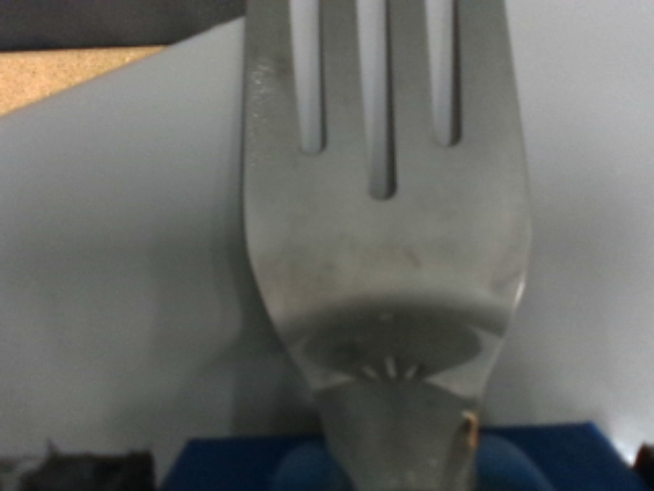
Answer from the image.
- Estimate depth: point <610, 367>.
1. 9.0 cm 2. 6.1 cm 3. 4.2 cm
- 1.
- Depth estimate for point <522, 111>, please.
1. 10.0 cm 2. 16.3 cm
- 1.
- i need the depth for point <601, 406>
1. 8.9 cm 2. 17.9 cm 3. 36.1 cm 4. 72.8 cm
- 1.
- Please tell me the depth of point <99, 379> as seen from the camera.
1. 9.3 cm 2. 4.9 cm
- 1.
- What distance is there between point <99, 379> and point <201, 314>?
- 1.8 cm
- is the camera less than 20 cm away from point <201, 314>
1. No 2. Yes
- 2.
